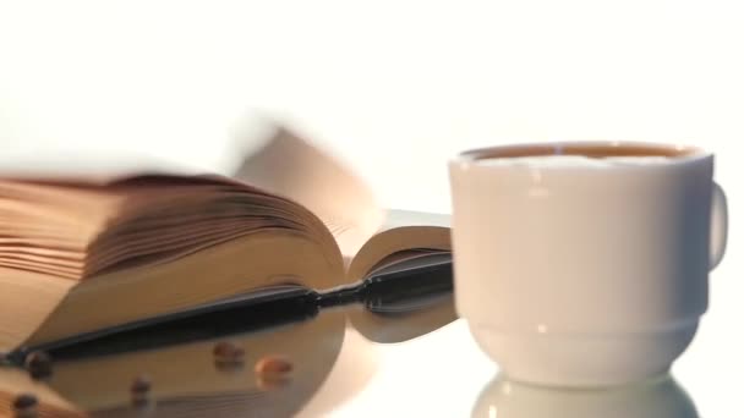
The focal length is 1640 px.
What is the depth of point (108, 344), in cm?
67.2
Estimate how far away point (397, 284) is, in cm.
76.5
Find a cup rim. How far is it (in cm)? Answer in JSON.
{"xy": [562, 146], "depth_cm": 54.1}
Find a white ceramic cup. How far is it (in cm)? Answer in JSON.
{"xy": [584, 257], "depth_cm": 48.6}
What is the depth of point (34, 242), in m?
0.681
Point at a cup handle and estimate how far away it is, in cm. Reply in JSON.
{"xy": [718, 226], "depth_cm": 51.4}
